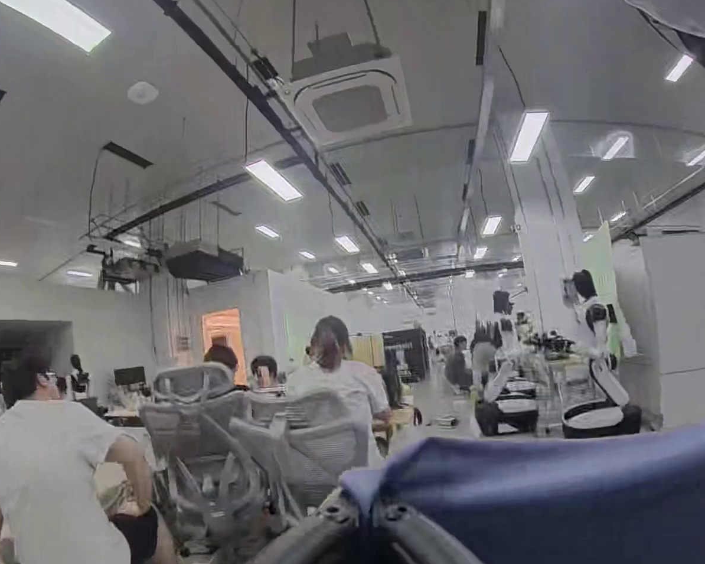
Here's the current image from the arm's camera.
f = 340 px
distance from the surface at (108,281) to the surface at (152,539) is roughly 721.9 cm
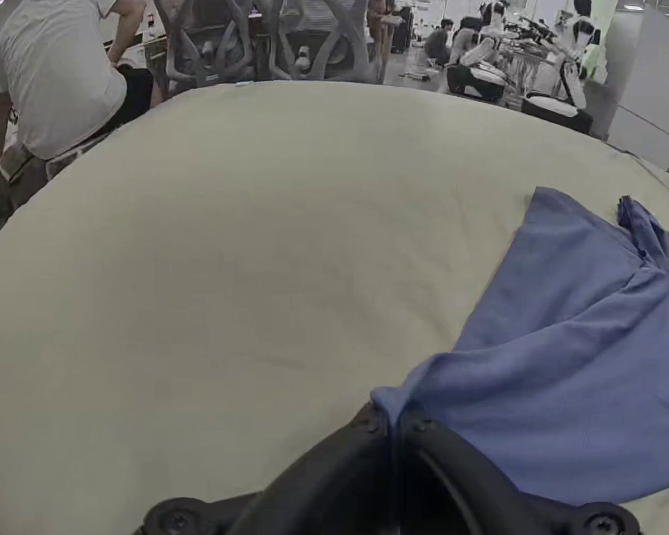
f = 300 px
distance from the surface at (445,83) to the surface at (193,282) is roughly 416.2 cm
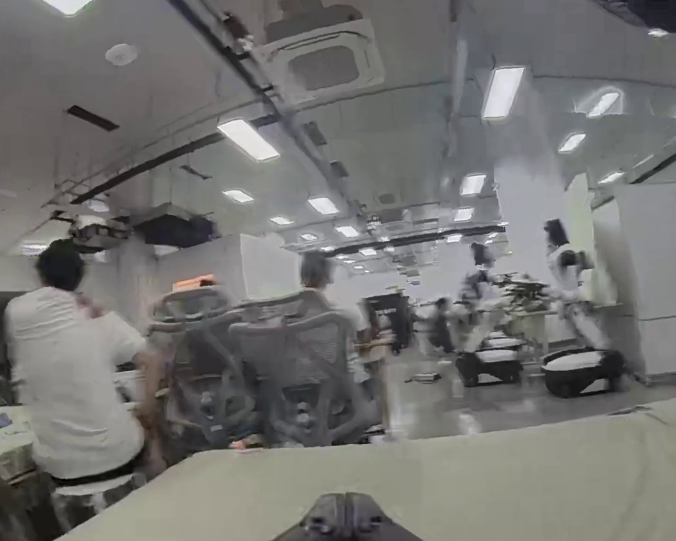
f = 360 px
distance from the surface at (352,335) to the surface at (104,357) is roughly 95.2 cm
